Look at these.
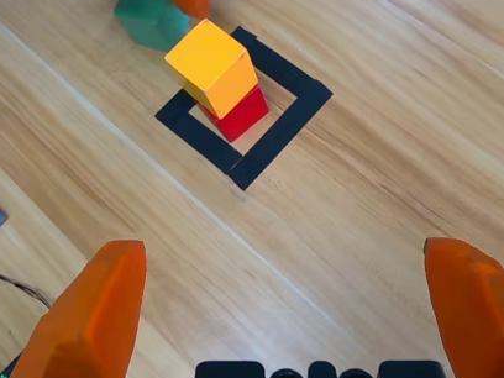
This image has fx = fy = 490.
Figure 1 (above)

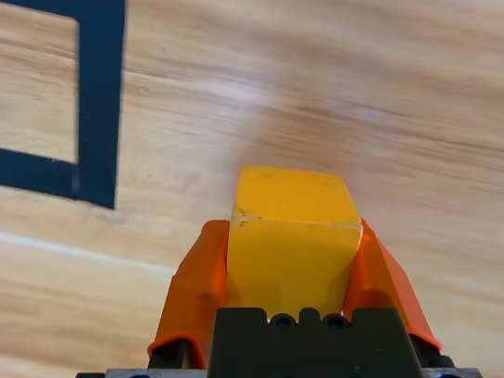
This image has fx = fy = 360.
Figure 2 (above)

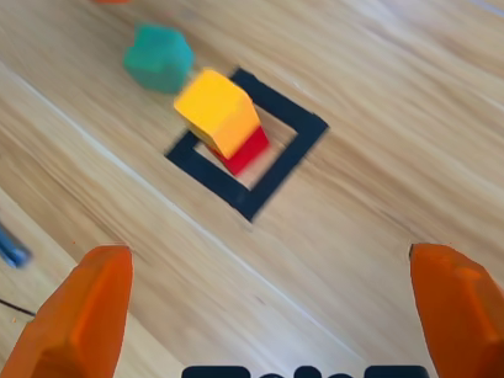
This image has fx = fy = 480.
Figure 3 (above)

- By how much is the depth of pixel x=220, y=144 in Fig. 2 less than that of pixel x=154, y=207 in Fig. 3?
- 9.6 inches
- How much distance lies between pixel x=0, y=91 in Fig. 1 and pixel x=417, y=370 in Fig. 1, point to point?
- 17.9 inches
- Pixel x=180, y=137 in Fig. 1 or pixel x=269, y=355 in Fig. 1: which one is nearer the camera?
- pixel x=269, y=355 in Fig. 1
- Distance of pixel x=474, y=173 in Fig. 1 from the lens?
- 13.2 inches
